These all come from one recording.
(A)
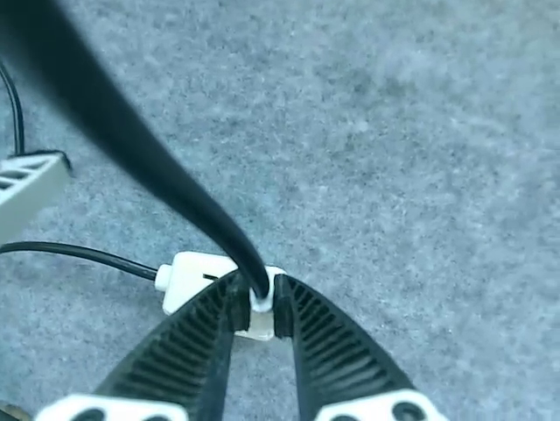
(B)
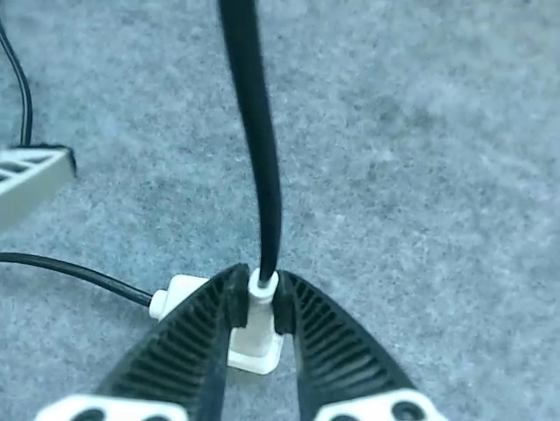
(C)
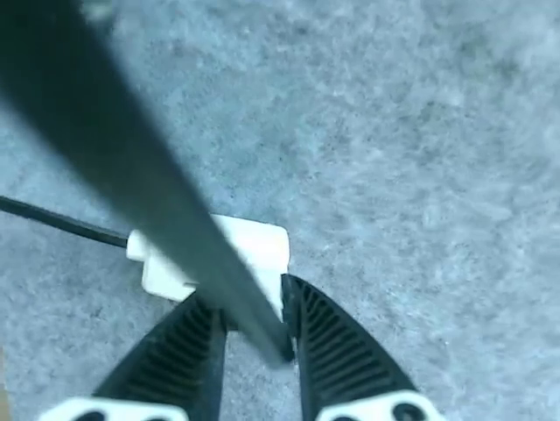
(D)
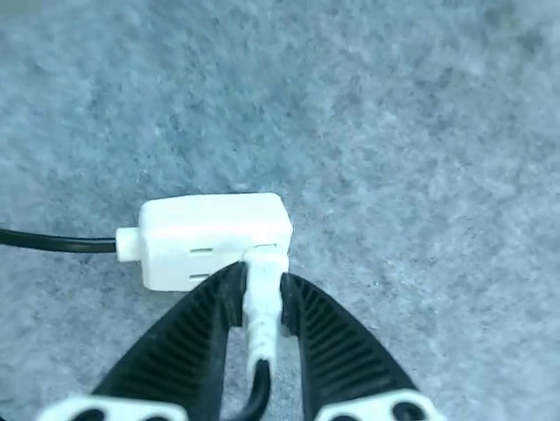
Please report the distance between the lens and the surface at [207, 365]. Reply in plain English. About 9.0 centimetres.
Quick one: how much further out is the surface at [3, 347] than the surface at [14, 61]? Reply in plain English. Estimated 4.2 centimetres.
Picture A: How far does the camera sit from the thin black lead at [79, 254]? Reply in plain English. Roughly 19.4 centimetres.
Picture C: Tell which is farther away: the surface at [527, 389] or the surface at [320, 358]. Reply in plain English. the surface at [527, 389]
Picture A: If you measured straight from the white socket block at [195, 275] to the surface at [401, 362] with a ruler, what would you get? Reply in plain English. Just about 9.4 centimetres.
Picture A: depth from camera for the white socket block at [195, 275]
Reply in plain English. The white socket block at [195, 275] sits about 16.3 centimetres away.
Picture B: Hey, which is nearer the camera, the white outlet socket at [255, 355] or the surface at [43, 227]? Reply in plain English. The white outlet socket at [255, 355] is closest.
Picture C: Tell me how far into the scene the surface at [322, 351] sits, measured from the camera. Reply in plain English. Close to 9.3 centimetres.
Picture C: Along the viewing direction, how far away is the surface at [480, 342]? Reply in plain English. It's 15.6 centimetres away.
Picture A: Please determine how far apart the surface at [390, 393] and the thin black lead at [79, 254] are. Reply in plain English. Best guess: 16.9 centimetres.
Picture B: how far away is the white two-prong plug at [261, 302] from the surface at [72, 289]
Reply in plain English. About 8.6 centimetres, straight-line.
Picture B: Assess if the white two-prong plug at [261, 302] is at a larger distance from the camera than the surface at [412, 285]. no
